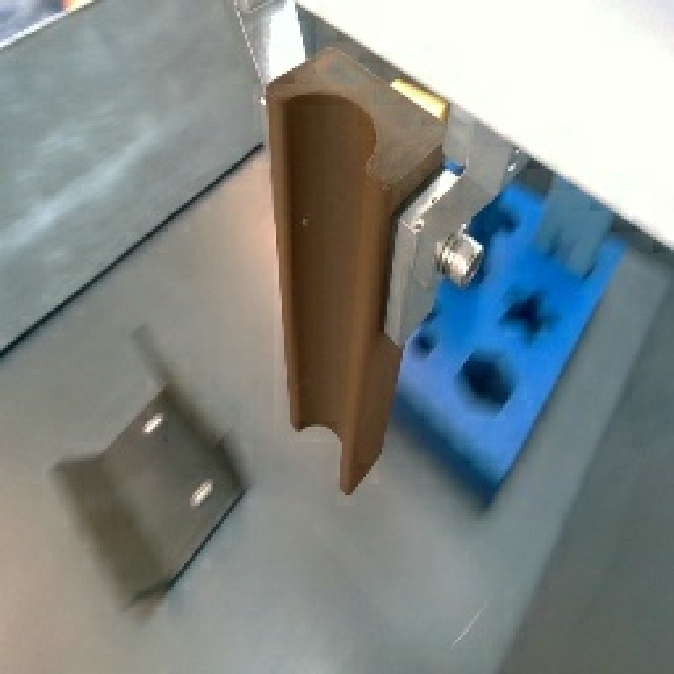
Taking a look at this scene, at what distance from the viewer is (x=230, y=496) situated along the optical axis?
13.61 inches

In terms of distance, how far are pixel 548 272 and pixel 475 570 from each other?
8.28 inches

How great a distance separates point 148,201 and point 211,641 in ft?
1.279

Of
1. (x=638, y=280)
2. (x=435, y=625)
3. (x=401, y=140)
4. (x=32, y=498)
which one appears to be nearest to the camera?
(x=401, y=140)

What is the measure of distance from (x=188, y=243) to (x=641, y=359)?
0.492 meters

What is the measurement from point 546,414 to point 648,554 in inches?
4.64

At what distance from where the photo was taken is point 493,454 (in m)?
0.300

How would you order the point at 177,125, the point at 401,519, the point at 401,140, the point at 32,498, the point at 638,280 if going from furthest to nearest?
1. the point at 177,125
2. the point at 638,280
3. the point at 32,498
4. the point at 401,519
5. the point at 401,140

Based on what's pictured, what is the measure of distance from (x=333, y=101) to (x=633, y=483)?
1.036 ft

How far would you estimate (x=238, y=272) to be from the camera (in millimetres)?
476

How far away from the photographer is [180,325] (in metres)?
0.446

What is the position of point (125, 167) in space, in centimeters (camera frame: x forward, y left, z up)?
(50.2, 25.1, 15.7)

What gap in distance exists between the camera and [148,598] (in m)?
0.319

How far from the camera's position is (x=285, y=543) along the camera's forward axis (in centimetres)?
33.1

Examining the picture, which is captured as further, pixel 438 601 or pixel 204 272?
pixel 204 272

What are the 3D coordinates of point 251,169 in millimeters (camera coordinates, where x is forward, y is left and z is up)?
(564, 107, 173)

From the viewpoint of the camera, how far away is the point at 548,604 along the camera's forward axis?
0.283m

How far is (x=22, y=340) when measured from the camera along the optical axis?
45.2cm

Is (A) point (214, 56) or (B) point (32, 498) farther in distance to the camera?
(A) point (214, 56)

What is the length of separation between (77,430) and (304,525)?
235 millimetres

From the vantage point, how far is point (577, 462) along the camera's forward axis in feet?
1.128

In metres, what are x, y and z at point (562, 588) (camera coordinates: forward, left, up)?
(0.283, -0.162, -0.131)

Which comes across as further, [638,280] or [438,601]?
[638,280]
